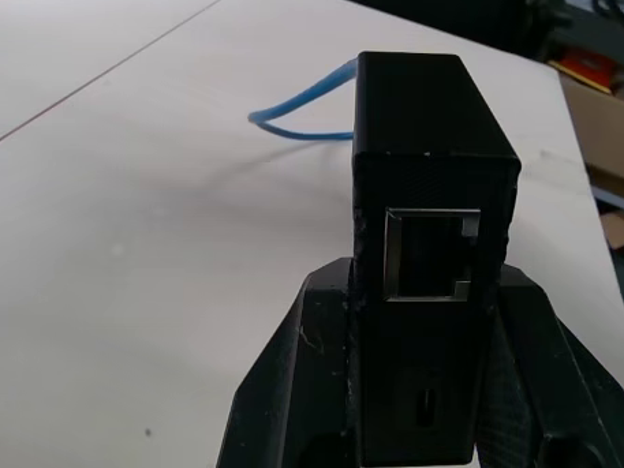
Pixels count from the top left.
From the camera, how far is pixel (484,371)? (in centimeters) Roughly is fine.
8cm

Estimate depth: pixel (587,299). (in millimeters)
323mm

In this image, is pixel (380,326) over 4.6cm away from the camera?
Yes

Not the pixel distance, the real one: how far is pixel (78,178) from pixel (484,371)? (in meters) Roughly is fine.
0.28m

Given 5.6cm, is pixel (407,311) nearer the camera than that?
No

